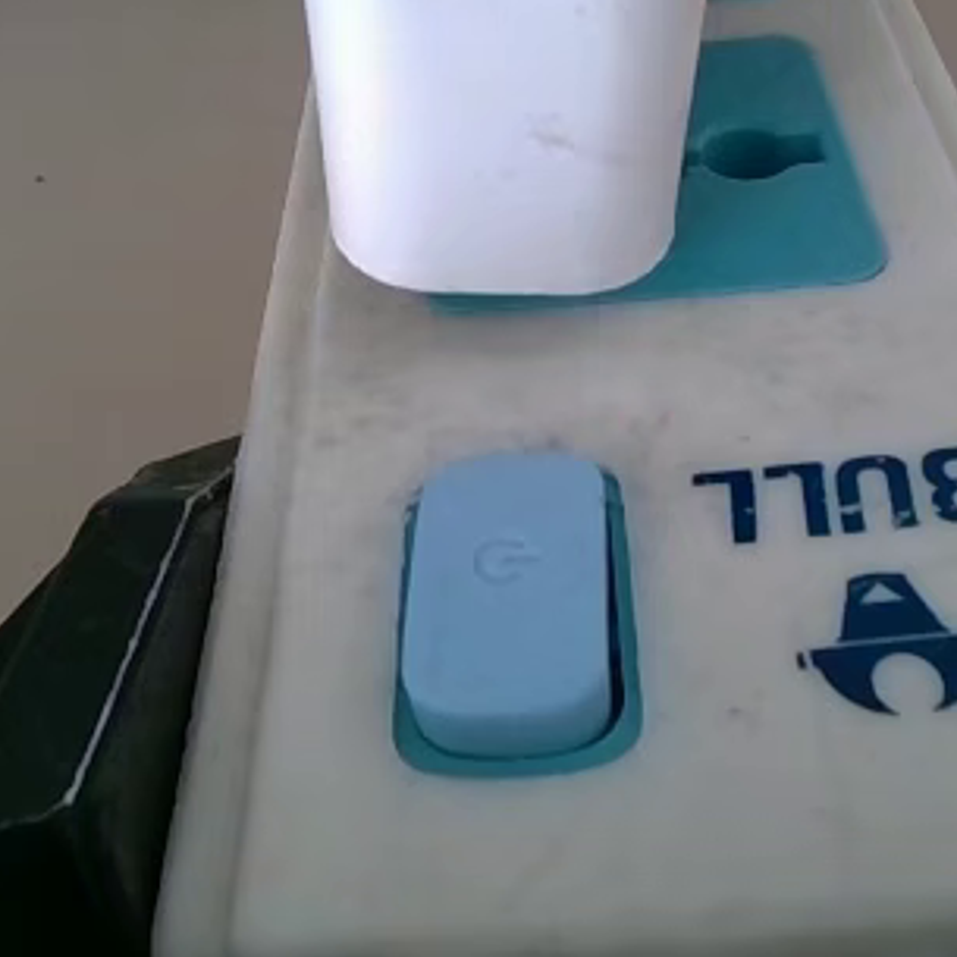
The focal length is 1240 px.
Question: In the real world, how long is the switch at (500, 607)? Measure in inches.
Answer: 0.7 in end to end.

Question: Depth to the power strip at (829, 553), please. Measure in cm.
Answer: Estimated at 7.3 cm.

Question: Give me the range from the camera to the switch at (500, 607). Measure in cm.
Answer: Maybe 6.7 cm.

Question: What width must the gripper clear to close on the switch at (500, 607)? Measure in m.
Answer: Around 0.012 m across.

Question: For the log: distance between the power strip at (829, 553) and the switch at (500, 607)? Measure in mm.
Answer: Close to 20 mm.

